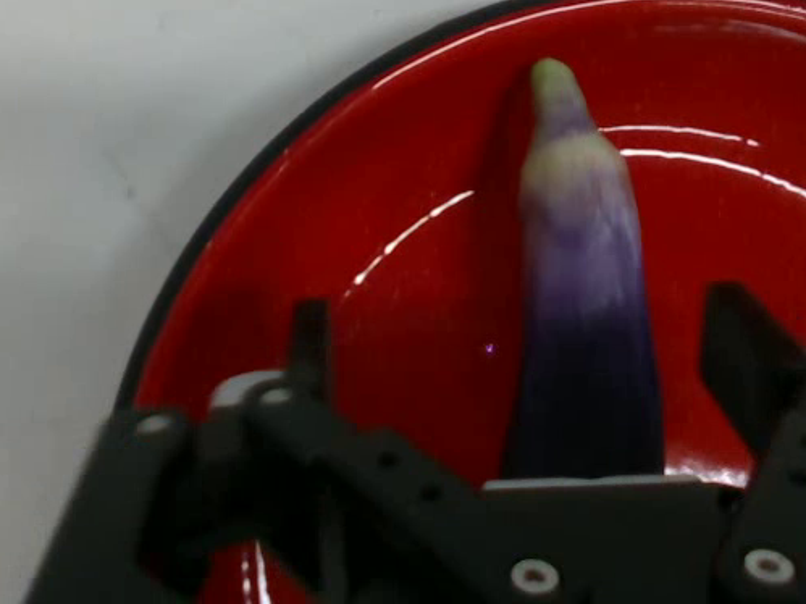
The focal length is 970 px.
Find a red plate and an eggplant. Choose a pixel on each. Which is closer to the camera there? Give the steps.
Red plate: pixel (729, 86), depth ~ 20.8 cm
Eggplant: pixel (588, 406), depth ~ 18.7 cm
Depths: 18.7 < 20.8
Answer: eggplant
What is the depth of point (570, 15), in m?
0.191
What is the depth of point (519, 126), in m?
0.208
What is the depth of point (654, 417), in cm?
18.8
